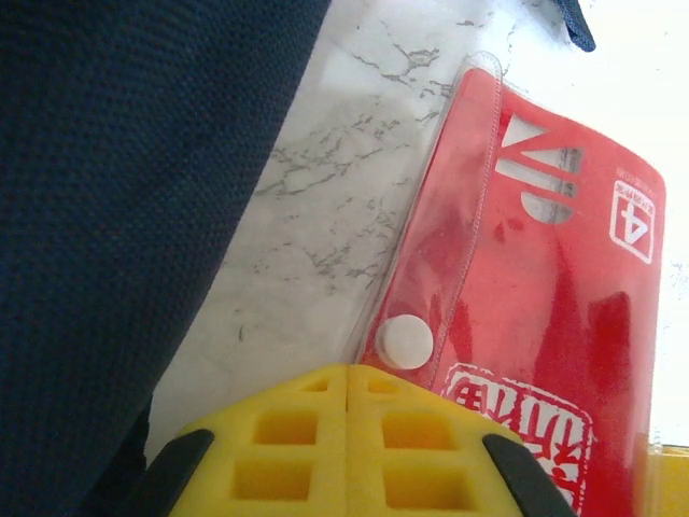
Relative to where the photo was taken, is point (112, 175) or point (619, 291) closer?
point (112, 175)

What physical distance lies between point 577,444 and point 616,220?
62 millimetres

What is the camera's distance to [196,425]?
0.219 feet

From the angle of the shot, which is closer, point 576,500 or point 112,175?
point 112,175

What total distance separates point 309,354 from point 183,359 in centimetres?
2.7

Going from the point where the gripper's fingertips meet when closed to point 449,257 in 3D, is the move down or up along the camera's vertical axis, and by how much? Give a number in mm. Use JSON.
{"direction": "up", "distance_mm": 29}

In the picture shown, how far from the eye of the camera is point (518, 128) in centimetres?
12.4

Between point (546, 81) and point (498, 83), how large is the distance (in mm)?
36

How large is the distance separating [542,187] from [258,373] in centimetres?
9.0

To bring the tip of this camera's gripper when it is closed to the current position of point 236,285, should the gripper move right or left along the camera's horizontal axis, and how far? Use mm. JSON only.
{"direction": "left", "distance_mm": 22}

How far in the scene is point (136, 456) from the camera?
0.066 metres

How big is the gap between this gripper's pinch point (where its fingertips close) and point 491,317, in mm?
38

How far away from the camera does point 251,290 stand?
83mm

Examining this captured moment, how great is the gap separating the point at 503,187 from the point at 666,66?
221 millimetres

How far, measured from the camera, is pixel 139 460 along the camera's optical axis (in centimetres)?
6.7

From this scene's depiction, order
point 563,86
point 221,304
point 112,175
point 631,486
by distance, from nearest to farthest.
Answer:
1. point 112,175
2. point 221,304
3. point 631,486
4. point 563,86

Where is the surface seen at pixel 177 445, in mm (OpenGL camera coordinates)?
(-24, -27, -61)

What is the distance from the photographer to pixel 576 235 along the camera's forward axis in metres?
0.113

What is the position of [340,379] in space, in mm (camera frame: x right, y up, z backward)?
(0, -24, -82)

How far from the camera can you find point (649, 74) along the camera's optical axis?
0.231 meters

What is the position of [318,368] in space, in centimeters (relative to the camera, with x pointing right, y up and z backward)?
(-0.6, -2.5, -9.3)

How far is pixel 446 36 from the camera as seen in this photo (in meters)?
0.121

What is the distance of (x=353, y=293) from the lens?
0.100m

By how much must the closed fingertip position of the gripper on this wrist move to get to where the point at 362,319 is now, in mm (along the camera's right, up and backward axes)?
(4, 15, -6)

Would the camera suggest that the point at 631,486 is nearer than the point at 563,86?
Yes

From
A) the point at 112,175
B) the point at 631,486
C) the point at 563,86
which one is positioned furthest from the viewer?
the point at 563,86

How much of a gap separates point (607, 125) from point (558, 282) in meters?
0.130
